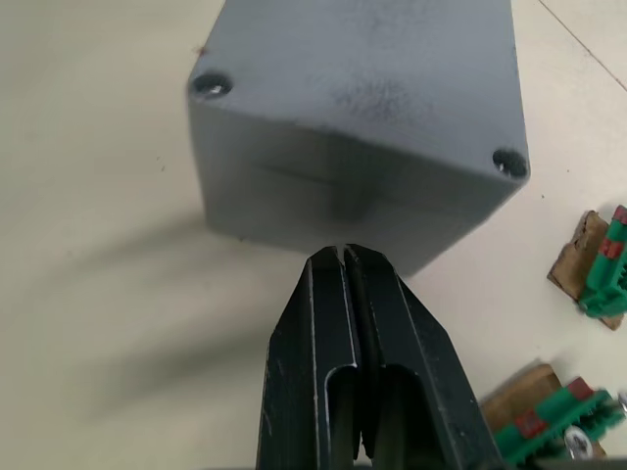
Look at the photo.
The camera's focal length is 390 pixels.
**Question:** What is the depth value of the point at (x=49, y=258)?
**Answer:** Looks like 10.9cm.

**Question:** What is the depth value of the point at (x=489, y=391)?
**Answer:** Looks like 11.9cm.

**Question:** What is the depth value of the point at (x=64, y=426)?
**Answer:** Looks like 9.3cm.

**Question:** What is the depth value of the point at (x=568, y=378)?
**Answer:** Looks like 12.4cm.

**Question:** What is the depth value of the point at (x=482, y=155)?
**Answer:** Looks like 7.4cm.

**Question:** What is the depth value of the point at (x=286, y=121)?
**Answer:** Looks like 6.9cm.

